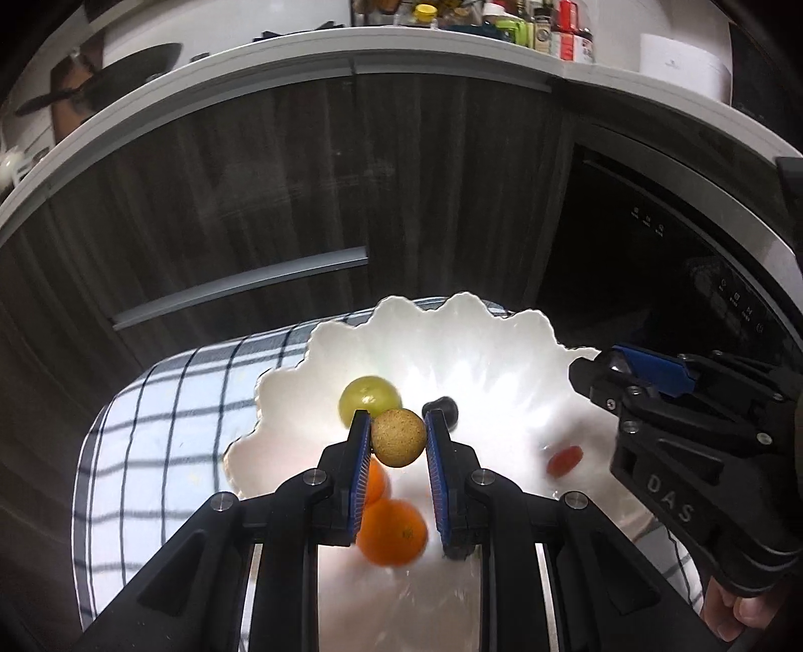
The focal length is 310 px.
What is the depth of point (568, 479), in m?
0.197
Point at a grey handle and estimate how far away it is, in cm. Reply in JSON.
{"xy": [241, 286], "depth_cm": 51.3}
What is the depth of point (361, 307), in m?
0.638
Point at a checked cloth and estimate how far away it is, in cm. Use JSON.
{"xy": [166, 401], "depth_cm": 26.2}
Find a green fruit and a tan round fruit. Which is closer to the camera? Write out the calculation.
Green fruit: pixel (369, 398), depth ≈ 21.3 cm
Tan round fruit: pixel (397, 436), depth ≈ 10.8 cm
Comparison: 10.8 < 21.3
Closer: tan round fruit
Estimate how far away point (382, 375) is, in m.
0.262
